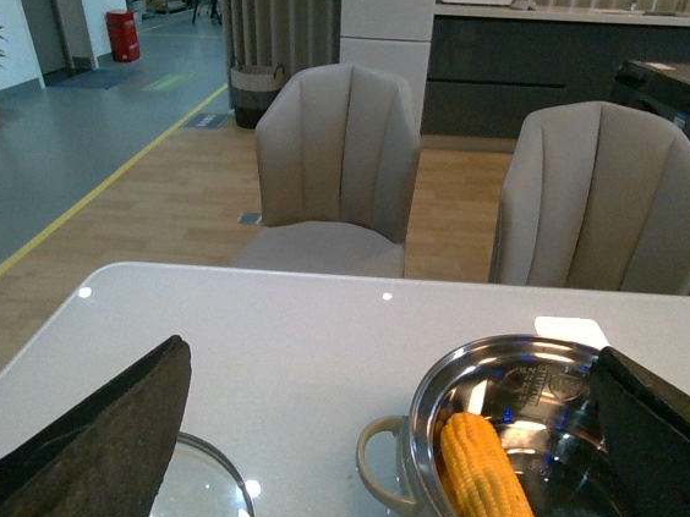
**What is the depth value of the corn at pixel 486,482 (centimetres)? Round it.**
I'd estimate 35 cm.

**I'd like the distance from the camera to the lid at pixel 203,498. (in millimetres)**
About 444 mm from the camera.

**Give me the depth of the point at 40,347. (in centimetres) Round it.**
62 cm.

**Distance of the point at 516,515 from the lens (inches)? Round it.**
About 13 in.

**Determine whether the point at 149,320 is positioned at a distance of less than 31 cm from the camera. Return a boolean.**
False

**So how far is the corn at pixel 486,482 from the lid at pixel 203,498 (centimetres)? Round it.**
Roughly 26 cm.

